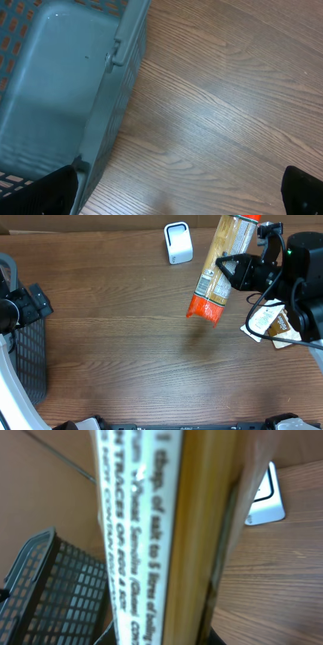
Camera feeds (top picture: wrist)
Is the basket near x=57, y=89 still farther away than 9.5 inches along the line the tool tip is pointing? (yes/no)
Yes

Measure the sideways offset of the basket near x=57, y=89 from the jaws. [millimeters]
253 millimeters to the left

